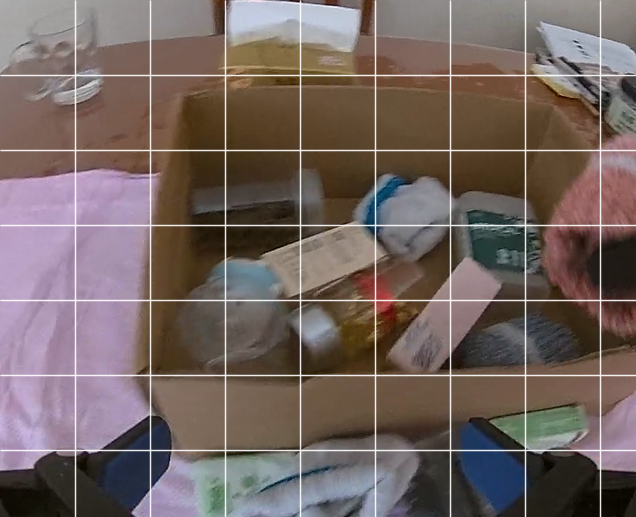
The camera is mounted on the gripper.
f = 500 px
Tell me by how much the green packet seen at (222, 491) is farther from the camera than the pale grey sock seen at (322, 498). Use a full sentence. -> Relative to the pale grey sock seen at (322, 498), the green packet seen at (222, 491) is further back by 4.7 cm.
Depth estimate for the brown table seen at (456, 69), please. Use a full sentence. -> In camera coordinates, the brown table seen at (456, 69) has a depth of 60.1 cm.
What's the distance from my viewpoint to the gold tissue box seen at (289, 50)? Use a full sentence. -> The estimated depth of the gold tissue box seen at (289, 50) from the camera is 46.4 cm.
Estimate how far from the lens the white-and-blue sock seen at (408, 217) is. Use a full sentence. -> Relative to the camera, the white-and-blue sock seen at (408, 217) sits at a depth of 34.6 cm.
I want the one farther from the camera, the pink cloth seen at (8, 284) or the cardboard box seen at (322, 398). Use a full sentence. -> Comparing how far the pink cloth seen at (8, 284) and the cardboard box seen at (322, 398) are from the camera, the farther is the pink cloth.
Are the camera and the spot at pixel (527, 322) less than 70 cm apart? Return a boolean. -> True
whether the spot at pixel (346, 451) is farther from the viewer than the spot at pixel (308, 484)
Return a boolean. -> True
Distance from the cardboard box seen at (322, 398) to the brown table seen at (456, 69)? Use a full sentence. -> The cardboard box seen at (322, 398) lies at a distance from the brown table seen at (456, 69) of about 53.6 cm.
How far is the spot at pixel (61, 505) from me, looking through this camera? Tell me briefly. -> The depth of the spot at pixel (61, 505) is 7.1 cm.
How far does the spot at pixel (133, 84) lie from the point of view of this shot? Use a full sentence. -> The picture puts the spot at pixel (133, 84) at a depth of 52.7 cm.
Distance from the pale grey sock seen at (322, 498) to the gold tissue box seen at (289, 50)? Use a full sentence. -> The direct distance between the gold tissue box seen at (289, 50) and the pale grey sock seen at (322, 498) works out to 41.3 cm.
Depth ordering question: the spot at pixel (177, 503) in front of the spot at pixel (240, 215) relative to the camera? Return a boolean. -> True
